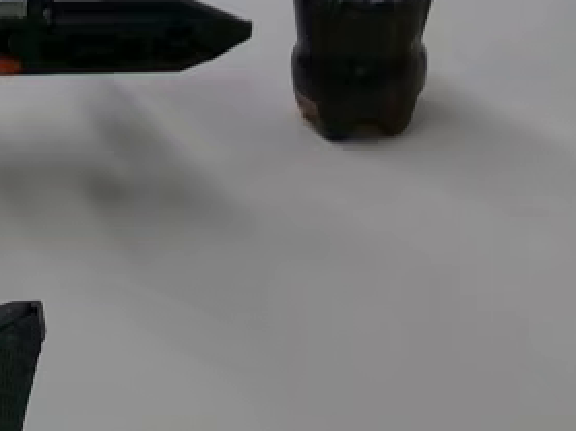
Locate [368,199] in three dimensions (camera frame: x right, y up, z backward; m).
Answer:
(0.034, 0.007, -0.350)

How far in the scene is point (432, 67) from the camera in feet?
1.471

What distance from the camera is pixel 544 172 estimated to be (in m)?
0.367

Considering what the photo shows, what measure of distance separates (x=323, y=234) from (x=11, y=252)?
126 millimetres

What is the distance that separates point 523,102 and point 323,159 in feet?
0.377

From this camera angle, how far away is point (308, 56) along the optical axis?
0.361 m

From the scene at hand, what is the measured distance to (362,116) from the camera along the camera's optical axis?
0.368 meters

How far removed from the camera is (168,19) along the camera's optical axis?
0.989 ft

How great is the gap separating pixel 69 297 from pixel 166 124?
0.131 m

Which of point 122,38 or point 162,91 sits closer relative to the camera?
point 122,38

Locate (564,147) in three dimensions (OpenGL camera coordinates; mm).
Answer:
(127, 31, -383)

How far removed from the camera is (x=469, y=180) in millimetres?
362

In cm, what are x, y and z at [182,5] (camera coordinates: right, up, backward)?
(-3.9, 7.8, -30.3)

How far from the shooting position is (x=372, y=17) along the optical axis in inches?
13.40

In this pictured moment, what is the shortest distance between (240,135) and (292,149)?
0.028 m

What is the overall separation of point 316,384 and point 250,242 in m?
0.081

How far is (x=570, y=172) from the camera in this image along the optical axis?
0.367 metres

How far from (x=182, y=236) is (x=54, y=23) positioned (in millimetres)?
96

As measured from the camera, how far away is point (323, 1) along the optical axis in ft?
1.120
